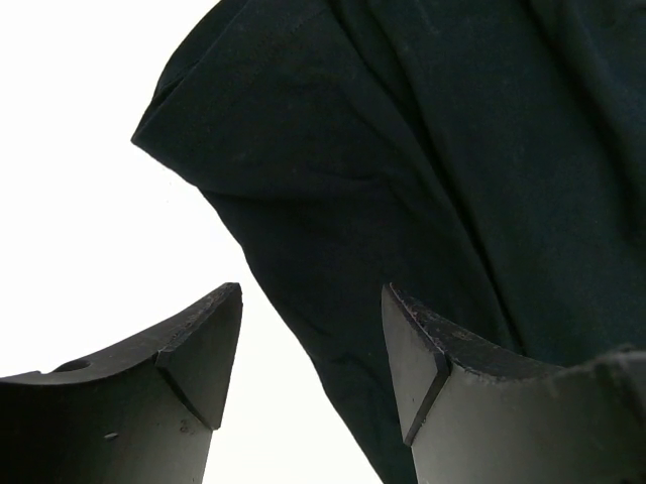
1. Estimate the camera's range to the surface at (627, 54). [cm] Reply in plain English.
The surface at (627, 54) appears at a camera distance of 15.8 centimetres.
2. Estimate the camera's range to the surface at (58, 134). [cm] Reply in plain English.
The surface at (58, 134) appears at a camera distance of 20.0 centimetres.
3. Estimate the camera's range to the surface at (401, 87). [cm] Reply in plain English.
The surface at (401, 87) appears at a camera distance of 17.3 centimetres.
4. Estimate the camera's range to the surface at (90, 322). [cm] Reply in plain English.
The surface at (90, 322) appears at a camera distance of 22.5 centimetres.
